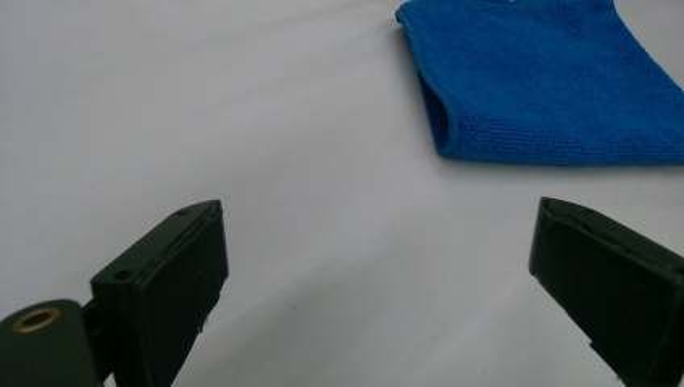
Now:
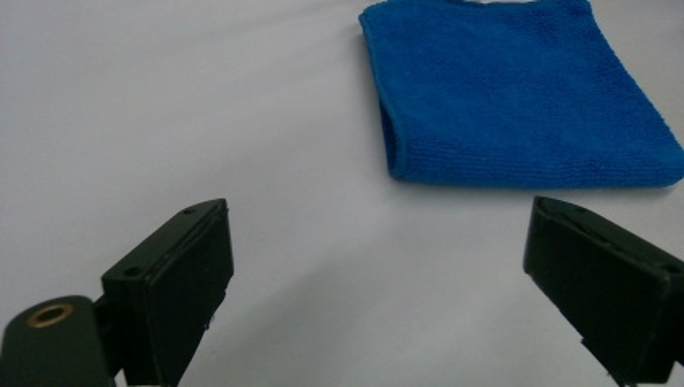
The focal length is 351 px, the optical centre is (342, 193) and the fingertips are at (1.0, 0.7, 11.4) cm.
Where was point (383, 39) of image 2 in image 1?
[422, 30]
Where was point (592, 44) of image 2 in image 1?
[617, 36]
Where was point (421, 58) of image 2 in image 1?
[458, 49]
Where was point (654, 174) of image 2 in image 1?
out of view
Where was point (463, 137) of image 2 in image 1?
[508, 116]
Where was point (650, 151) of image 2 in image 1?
[681, 129]
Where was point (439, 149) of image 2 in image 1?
[488, 125]
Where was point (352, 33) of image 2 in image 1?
[388, 28]
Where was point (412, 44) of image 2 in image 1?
[448, 36]
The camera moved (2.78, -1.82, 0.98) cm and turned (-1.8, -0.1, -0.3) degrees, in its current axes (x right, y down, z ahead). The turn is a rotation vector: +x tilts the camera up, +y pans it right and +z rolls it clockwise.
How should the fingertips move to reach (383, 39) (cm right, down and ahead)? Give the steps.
Same point in image 1: (422, 30)
Lens distortion: small
With the camera's turn undone = (422, 30) rotated by (1.8, 0.1, 0.3) degrees = (425, 17)
Disparity in x = 425 − 383 = 42 px
Pixels from centre = 425 − 342 = 83 px
Depth = (focal length × move right − pixels from centre × move ahead) / disparity = (351 × 2.78 − 83 × 0.98) / 42 = (975.78 − 81.34) / 42 = 894.44 / 42 = 21.3 cm
Right of the camera = (x − centre x) × depth / focal length = (383 − 342) × 21.3 / 351 = 2.5 cm
Down from the camera = (y − centre y) × depth / focal length = (39 − 193) × 21.3 / 351 = -9.3 cm
From the fingertips = (right, down, depth) − fingertips = (2.5, -9.3, 21.3) − (1.0, 0.7, 11.4) = (1.5, -10.0, 9.9) cm
Between the fingers? no
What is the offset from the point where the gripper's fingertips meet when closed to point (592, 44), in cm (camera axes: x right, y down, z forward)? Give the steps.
Same point in image 1: (617, 36)
Lens distortion: small
With the camera's turn undone = (617, 36) rotated by (1.8, 0.1, 0.3) degrees = (623, 24)
Disparity in x = 623 − 592 = 31 px
Pixels from centre = 623 − 342 = 281 px
Depth = (focal length × move right − pixels from centre × move ahead) / disparity = (351 × 2.78 − 281 × 0.98) / 31 = (975.78 − 275.38) / 31 = 700.4 / 31 = 22.6 cm
Right of the camera ≈ 16.3 cm
Down from the camera ≈ -9.7 cm
From the fingertips = (right, down, depth) − fingertips = (16.3, -9.7, 22.6) − (1.0, 0.7, 11.4) = (15.3, -10.4, 11.2) cm
Between the fingers? no
